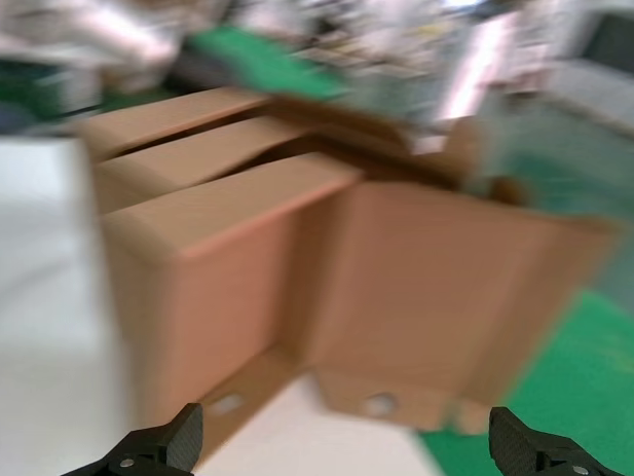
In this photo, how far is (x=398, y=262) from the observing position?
1.201 feet

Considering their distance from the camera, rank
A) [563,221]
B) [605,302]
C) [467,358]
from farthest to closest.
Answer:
[605,302], [467,358], [563,221]

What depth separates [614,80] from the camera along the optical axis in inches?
155.61

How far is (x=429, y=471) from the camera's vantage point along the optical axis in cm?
36.4

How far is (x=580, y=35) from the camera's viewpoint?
13.084 feet

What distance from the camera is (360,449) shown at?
364 mm

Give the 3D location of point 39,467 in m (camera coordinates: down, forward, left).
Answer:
(0.172, 0.299, 0.208)

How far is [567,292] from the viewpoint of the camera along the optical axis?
0.328 metres

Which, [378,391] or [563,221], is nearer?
[563,221]

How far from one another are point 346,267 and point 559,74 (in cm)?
489.4

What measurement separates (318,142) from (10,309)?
1.158 feet

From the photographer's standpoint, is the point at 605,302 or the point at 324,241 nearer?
the point at 324,241

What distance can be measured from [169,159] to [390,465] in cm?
32.2

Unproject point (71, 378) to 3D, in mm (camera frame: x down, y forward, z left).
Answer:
(128, 363, 223)

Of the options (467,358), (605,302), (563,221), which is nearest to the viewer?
(563,221)

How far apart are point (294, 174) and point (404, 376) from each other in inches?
10.15

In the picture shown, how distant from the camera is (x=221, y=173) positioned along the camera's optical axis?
29.8 cm

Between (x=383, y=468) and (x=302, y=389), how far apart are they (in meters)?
0.105

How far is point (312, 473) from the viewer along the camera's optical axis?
337 millimetres

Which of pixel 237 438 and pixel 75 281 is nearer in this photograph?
pixel 237 438

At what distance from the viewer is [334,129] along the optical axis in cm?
35.5

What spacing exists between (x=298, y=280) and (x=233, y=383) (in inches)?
4.65

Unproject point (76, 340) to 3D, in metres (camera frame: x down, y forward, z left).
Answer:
(0.102, 0.396, 0.238)
